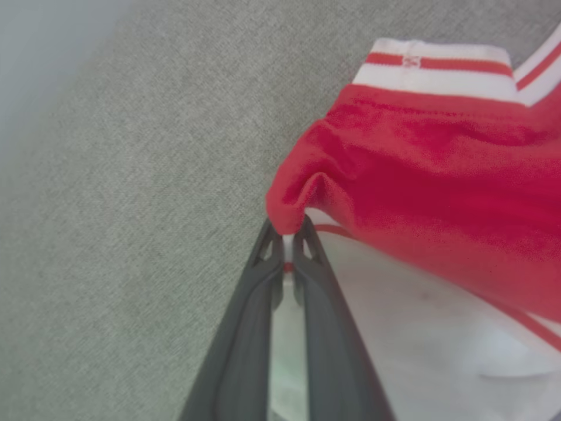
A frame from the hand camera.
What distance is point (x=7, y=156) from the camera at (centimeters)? 18.7 cm.
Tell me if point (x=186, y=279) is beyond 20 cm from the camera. no
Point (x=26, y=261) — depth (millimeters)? Depth: 170 mm.
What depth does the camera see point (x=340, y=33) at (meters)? Roughly 0.130 m.
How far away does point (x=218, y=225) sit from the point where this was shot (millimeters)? The camera is 138 mm from point (x=218, y=225).
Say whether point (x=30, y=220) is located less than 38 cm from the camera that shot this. yes
